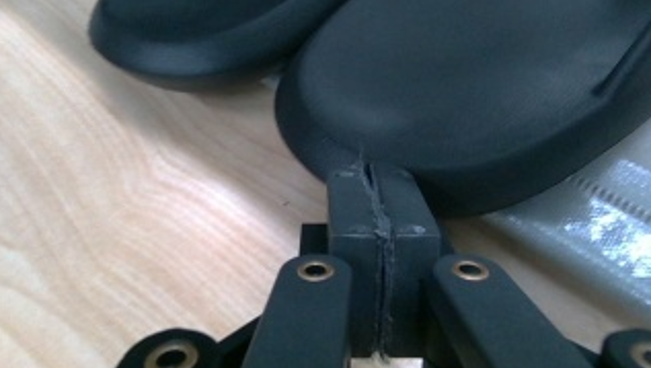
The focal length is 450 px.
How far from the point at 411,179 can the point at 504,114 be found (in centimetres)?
3.2

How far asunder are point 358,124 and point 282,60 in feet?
0.14

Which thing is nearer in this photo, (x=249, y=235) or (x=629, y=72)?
(x=629, y=72)

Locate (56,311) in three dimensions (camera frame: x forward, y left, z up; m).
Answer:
(0.138, 0.083, -0.039)

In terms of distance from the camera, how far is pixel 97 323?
0.442 ft

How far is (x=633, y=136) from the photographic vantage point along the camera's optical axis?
143mm

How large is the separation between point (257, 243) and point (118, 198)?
5.5cm

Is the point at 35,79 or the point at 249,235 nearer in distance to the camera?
the point at 249,235

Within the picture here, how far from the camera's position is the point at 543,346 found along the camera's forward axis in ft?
0.18

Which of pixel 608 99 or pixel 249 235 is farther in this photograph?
pixel 249 235

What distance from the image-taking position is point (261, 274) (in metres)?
0.14

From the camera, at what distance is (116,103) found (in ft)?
0.60

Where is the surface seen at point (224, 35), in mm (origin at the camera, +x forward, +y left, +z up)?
(140, 32, 47)

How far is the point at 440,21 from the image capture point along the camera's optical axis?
135mm

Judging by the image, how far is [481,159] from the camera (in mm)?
109

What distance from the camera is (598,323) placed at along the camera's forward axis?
0.392 feet

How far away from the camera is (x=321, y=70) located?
0.13 metres

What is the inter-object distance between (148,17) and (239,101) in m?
0.04

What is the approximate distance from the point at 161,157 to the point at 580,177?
143mm

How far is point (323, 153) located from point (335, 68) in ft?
0.09

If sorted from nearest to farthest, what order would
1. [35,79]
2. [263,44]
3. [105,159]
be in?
[263,44], [105,159], [35,79]

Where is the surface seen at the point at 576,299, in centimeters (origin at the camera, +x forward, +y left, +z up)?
(12.3, -7.0, -3.2)

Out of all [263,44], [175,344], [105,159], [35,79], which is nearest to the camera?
[175,344]
